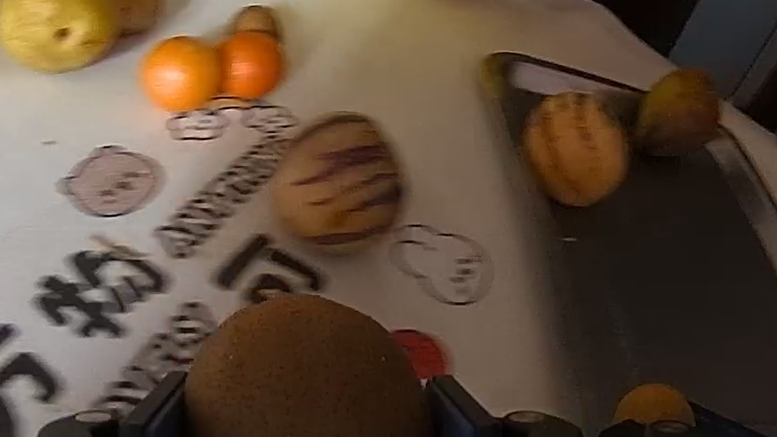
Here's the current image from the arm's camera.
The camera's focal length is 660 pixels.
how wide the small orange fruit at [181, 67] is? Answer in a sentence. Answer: The span of the small orange fruit at [181, 67] from edge to edge is 1.4 inches.
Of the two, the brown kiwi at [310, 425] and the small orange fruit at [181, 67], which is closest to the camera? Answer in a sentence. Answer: Looking at the brown kiwi at [310, 425] and the small orange fruit at [181, 67], the camera sits closer to the brown kiwi.
